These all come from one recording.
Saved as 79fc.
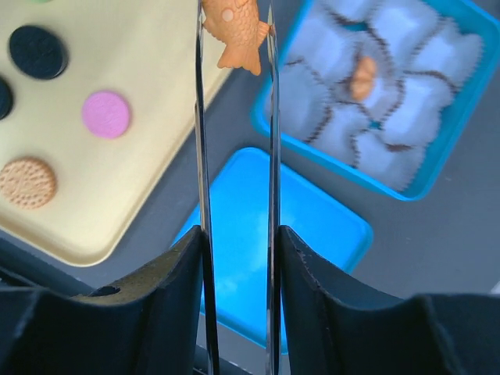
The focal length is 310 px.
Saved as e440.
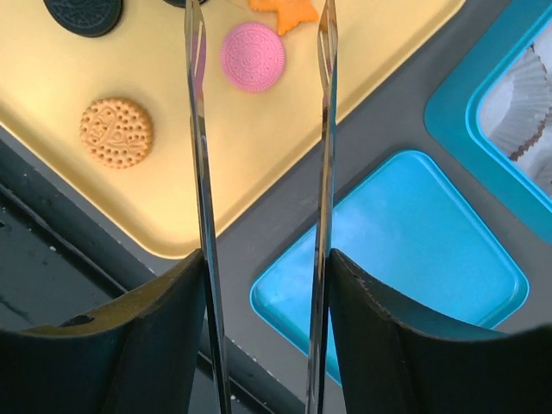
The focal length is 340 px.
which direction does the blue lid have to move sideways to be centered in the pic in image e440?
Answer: Left
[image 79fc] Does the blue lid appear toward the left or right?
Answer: Right
